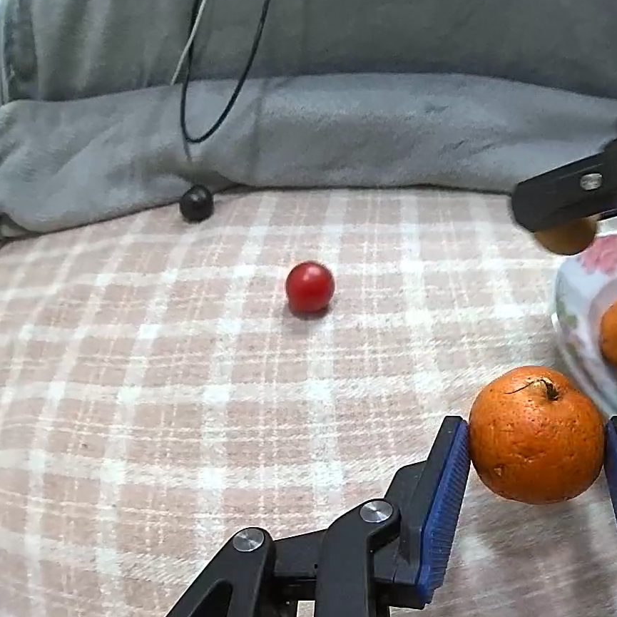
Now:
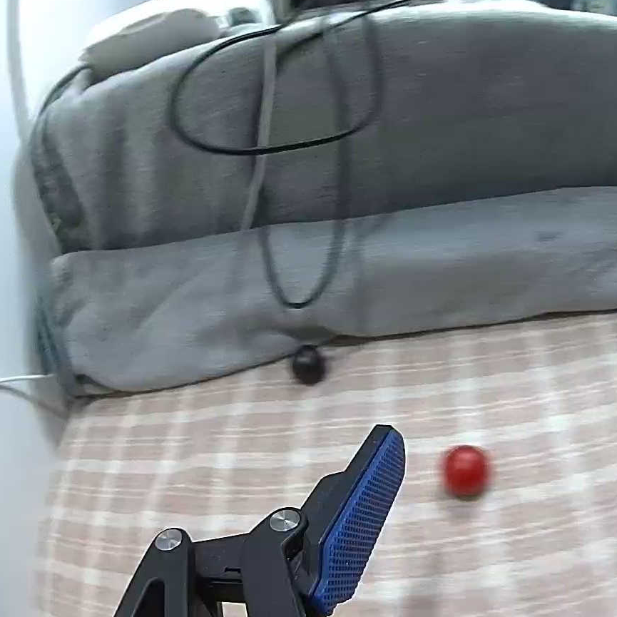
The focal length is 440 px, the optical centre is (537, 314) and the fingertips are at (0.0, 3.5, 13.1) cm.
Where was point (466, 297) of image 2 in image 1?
[351, 155]
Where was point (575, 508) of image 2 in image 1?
[412, 340]
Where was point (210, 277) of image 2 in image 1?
[130, 123]
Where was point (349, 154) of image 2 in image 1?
[272, 21]
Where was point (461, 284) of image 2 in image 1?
[347, 141]
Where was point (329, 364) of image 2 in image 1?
[216, 207]
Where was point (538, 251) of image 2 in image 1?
[424, 119]
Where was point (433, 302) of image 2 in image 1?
[319, 156]
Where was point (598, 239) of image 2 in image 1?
[484, 119]
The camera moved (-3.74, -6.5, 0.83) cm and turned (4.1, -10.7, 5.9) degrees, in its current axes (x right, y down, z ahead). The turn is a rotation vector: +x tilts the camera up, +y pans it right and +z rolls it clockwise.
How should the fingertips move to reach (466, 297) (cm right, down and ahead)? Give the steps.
Same point in image 1: (351, 155)
Lens distortion: too large to triangulate
Depth ≈ 27.8 cm
Right of the camera = (x − centre x) × depth ÷ focal length = (466 − 537) × 27.8 ÷ 440 = -4.5 cm
Down from the camera = (y − centre y) × depth ÷ focal length = (297 − 314) × 27.8 ÷ 440 = -1.1 cm
Offset = (right, down, depth) − fingertips = (-4.5, -1.1, 27.8) − (0.0, 3.5, 13.1) = (-4.5, -4.6, 14.7) cm
Between the fingers? no
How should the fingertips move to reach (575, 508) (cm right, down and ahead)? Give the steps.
Same point in image 1: (412, 340)
Lens distortion: too large to triangulate
Depth ≈ 20.2 cm
Right of the camera ≈ 1.8 cm
Down from the camera ≈ 9.6 cm
Offset = (right, down, depth) − fingertips = (1.8, 9.6, 20.2) − (0.0, 3.5, 13.1) = (1.8, 6.1, 7.1) cm
Between the fingers? no
